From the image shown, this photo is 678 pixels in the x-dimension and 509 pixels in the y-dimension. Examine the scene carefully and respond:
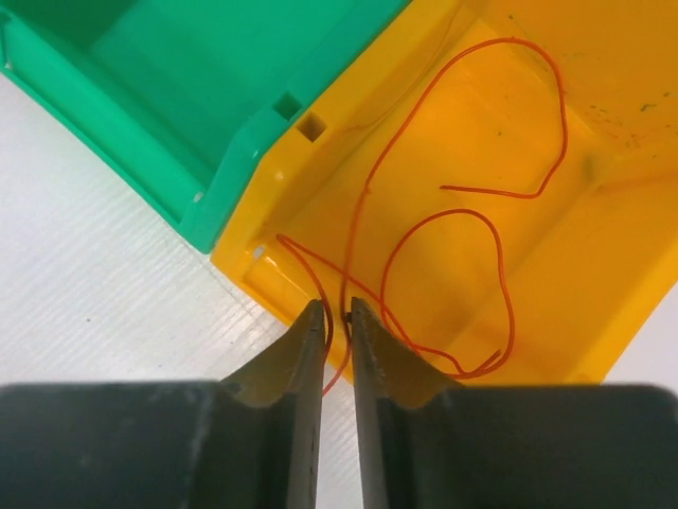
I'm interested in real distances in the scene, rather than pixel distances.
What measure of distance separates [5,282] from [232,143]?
0.147 metres

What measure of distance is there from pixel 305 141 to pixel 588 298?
0.109 m

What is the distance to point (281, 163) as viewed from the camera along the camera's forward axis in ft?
0.392

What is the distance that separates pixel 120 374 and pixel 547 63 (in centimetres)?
24.6

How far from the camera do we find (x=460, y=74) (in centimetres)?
19.9

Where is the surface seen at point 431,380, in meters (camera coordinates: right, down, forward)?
(0.017, 0.023, 0.078)

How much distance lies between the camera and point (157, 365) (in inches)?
7.64

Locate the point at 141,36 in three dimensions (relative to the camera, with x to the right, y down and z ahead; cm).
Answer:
(-9.2, -10.4, 19.0)

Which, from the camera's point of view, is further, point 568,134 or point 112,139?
point 568,134

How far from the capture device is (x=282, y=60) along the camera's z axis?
194 mm

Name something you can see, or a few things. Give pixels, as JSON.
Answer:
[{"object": "orange wire", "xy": [363, 195]}]

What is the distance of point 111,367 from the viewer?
193mm

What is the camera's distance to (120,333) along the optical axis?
0.634 feet

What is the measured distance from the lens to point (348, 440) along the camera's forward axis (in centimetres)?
20.0

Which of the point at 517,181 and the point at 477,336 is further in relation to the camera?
the point at 517,181

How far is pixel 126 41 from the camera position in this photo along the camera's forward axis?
0.620ft

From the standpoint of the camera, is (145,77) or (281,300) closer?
(281,300)

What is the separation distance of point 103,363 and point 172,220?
84mm
